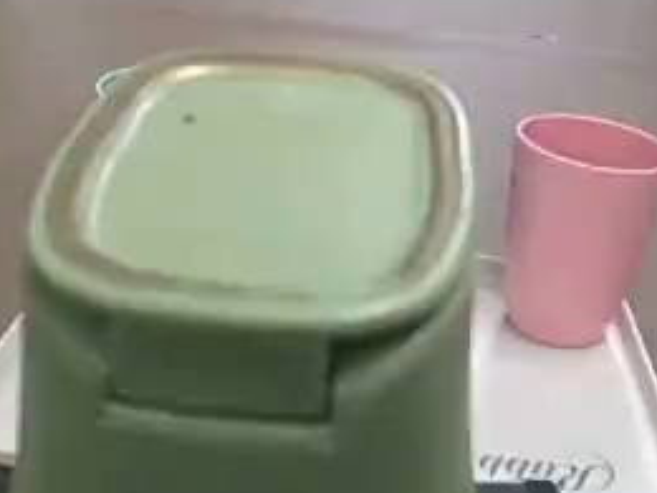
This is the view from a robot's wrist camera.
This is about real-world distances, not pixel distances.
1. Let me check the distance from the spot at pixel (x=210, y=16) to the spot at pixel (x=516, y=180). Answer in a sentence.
I'd say 646 mm.
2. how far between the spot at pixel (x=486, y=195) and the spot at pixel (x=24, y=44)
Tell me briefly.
roughly 474 mm
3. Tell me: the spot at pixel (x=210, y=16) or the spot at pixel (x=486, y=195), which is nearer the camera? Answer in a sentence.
I'd say the spot at pixel (x=486, y=195).
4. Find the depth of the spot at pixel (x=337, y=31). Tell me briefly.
1048 mm.
